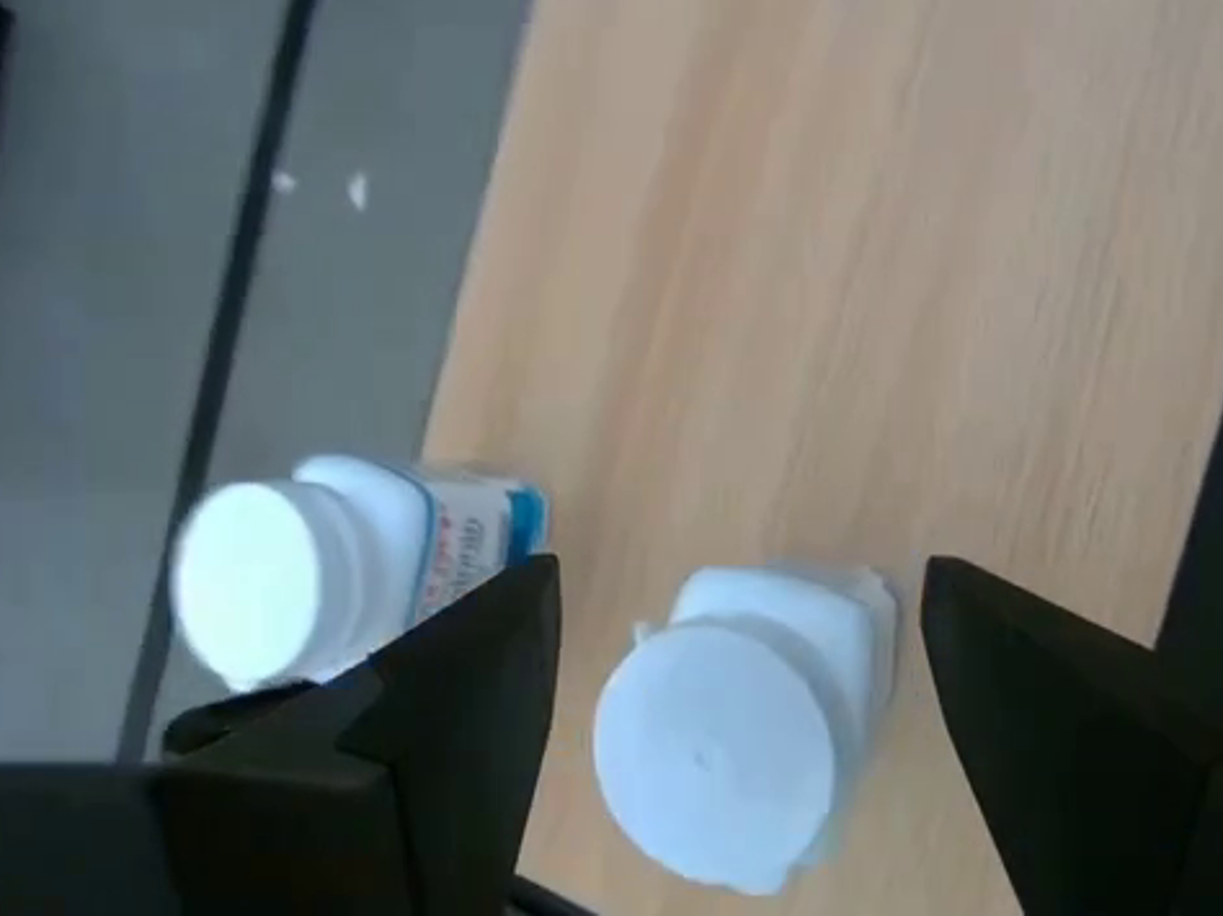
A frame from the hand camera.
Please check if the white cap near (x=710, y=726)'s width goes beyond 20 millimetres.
yes
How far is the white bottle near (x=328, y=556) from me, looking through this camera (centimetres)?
Depth: 16.0 centimetres.
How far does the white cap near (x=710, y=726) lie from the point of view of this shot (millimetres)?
The camera is 127 millimetres from the white cap near (x=710, y=726).
